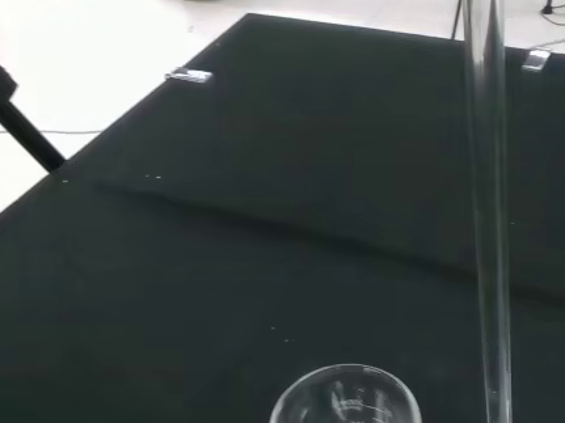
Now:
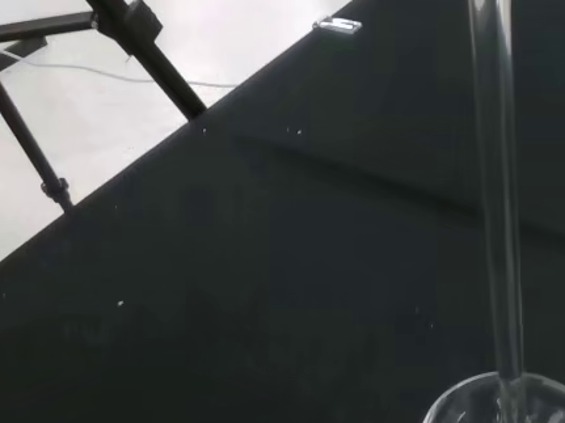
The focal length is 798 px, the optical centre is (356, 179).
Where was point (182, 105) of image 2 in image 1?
[42, 159]
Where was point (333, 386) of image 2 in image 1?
[200, 403]
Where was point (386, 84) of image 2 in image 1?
[237, 129]
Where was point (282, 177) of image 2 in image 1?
[144, 220]
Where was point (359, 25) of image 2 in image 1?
[211, 75]
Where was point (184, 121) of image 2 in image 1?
[44, 173]
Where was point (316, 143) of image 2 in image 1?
[174, 187]
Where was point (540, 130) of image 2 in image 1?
[374, 163]
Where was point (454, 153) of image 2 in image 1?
[300, 188]
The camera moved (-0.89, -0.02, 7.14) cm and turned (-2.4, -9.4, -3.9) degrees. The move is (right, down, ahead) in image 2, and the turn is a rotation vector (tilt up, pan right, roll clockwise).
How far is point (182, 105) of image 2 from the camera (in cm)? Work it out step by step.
Same point in image 1: (42, 159)
Lens distortion: small
Without the rotation = (42, 159) rotated by (2.4, 9.4, 3.9) degrees = (188, 111)
Disparity in x = 188 - 182 = 6 px, too small to triangulate
Depth by eye ≈ 68.2 cm
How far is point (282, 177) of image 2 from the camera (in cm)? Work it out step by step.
Same point in image 1: (144, 220)
Lens distortion: small
Without the rotation = (144, 220) rotated by (2.4, 9.4, 3.9) degrees = (278, 176)
Disparity in x = 278 - 282 = -4 px, too small to triangulate
Depth by eye ≈ 58.5 cm
